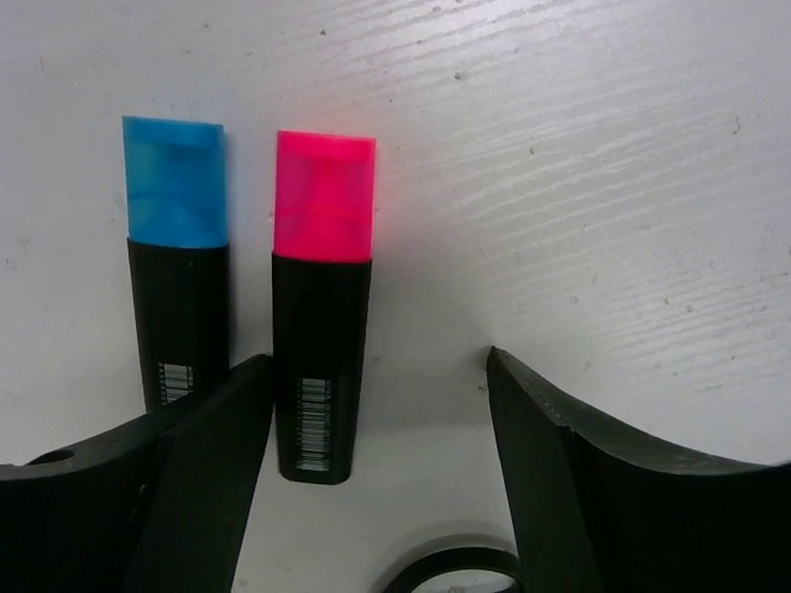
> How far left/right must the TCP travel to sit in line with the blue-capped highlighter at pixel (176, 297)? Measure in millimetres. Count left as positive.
54
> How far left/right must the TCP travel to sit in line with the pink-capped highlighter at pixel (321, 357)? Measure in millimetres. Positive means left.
16
